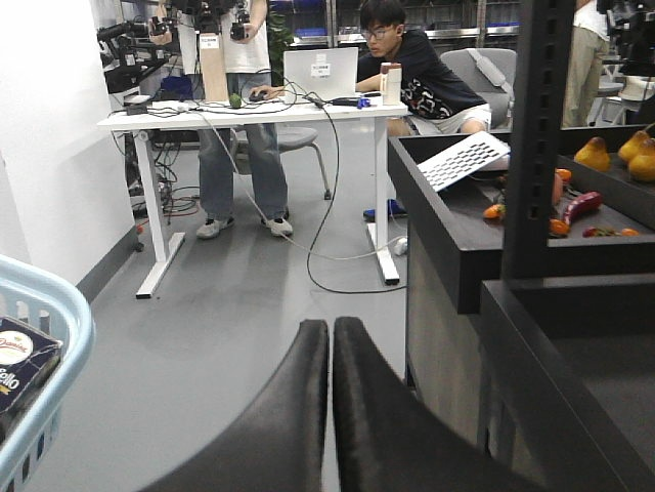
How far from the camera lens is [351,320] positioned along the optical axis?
0.114 metres

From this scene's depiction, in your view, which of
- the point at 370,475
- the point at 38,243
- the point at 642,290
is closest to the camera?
the point at 370,475

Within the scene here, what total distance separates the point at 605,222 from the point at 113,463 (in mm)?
1317

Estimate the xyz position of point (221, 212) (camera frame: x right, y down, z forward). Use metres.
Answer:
(-0.579, -0.091, 2.834)

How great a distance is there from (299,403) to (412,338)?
142.3cm

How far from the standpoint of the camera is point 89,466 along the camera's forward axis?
133.7 centimetres

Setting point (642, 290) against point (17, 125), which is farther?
point (17, 125)

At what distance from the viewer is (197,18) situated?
90.45 inches

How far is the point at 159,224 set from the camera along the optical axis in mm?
2391

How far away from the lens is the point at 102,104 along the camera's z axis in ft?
7.722

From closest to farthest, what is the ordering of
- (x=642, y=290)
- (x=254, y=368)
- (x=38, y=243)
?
(x=642, y=290) → (x=254, y=368) → (x=38, y=243)

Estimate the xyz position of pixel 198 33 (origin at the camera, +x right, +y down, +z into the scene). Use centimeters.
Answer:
(-57.9, -89.3, 232.4)

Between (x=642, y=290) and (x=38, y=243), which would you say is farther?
(x=38, y=243)

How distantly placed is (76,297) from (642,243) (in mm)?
702

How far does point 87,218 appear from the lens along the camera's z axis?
217.4 centimetres

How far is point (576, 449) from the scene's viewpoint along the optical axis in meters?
0.409

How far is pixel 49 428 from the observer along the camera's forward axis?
0.959ft

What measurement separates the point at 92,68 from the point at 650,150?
216.4 cm

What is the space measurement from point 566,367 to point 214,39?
7.236 feet

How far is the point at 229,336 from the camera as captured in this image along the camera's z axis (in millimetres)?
1873

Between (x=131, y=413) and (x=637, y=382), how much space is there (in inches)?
54.87

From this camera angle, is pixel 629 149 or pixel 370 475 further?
pixel 629 149

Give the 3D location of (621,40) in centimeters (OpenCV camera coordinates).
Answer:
(71.4, -45.3, 122.2)
